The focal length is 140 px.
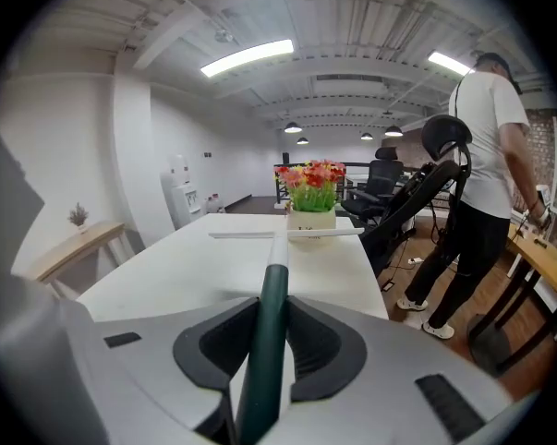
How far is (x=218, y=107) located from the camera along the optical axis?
2.47 metres

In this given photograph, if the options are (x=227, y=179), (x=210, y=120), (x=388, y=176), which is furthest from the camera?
(x=227, y=179)

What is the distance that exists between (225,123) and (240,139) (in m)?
0.68

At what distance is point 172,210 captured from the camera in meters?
1.93

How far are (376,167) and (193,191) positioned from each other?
99.79 inches

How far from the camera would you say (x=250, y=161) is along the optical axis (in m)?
4.08

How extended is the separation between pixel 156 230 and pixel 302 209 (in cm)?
209.1

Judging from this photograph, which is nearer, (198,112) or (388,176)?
(388,176)

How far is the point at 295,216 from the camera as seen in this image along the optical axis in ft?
0.99

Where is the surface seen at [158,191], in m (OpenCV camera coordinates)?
(-1.602, -0.414, 1.485)

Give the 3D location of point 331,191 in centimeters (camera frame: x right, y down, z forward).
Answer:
(10.7, -6.3, 27.1)

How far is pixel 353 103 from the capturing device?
279.5cm

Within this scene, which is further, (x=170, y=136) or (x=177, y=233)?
(x=170, y=136)

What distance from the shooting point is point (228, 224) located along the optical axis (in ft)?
1.57

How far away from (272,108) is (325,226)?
4.51 metres

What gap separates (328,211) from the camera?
11.40 inches

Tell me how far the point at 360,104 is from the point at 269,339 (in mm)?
4718

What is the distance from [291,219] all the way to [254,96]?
4.02 metres

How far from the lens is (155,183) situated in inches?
56.31

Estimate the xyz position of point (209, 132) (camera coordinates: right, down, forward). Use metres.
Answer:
(-1.434, -1.887, 2.418)

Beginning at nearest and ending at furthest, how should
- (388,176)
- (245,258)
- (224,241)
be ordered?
(245,258) → (224,241) → (388,176)

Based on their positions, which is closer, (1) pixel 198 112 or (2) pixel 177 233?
(2) pixel 177 233

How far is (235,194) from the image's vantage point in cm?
360.3
